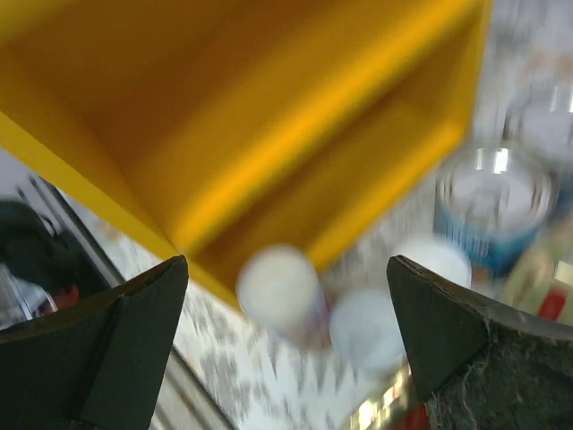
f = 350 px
Rotate the picture 90 degrees clockwise. Does the round silver-topped can located at x=494, y=197 end up above or below the lid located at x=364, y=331?
Answer: below
If the wrist turned the camera toward the round silver-topped can located at x=494, y=197, would it be turning right or left?
Answer: right
